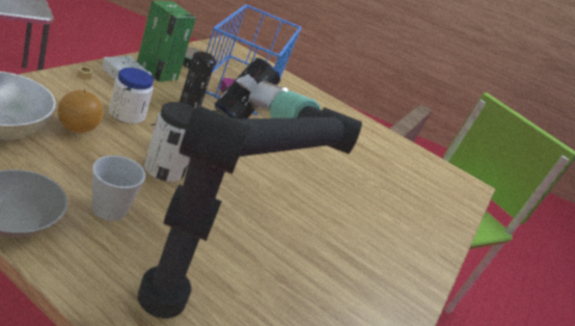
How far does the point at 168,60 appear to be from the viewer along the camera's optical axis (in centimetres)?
122.9

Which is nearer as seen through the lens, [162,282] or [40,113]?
[162,282]

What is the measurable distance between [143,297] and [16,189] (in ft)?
0.891

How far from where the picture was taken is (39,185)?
767 millimetres

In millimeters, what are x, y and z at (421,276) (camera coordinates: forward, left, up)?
(998, -244, -208)

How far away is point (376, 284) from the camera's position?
92.7cm

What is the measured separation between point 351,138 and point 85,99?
49.9 cm

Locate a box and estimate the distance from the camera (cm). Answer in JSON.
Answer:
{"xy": [165, 39], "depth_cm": 120.0}

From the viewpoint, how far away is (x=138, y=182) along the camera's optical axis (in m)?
0.812

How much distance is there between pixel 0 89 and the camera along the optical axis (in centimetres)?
91.7

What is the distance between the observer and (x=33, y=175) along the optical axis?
30.11 inches

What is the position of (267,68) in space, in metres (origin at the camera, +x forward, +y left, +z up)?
(0.933, 0.037, 0.172)

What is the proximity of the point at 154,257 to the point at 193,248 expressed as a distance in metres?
0.152

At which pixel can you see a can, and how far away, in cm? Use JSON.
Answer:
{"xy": [197, 79], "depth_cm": 113.9}

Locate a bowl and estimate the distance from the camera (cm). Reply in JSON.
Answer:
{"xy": [16, 202], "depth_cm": 74.8}

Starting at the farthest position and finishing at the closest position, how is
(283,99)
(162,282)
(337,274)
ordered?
(337,274), (283,99), (162,282)

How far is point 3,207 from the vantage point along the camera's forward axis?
2.401 feet

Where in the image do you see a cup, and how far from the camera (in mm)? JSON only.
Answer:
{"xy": [112, 196], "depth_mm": 765}

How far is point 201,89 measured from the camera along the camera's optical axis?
3.801ft

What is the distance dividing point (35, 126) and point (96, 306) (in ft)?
1.144

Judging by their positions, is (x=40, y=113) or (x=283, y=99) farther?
(x=40, y=113)
